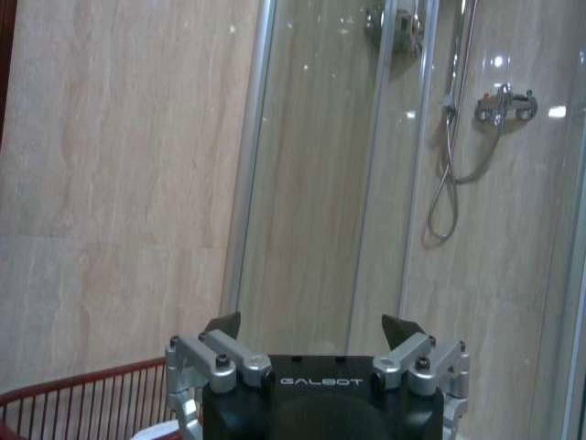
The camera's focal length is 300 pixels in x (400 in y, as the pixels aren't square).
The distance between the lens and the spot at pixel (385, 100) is 66.6 centimetres.
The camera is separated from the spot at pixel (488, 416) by 114.4 centimetres.
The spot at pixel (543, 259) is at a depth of 109.9 centimetres.
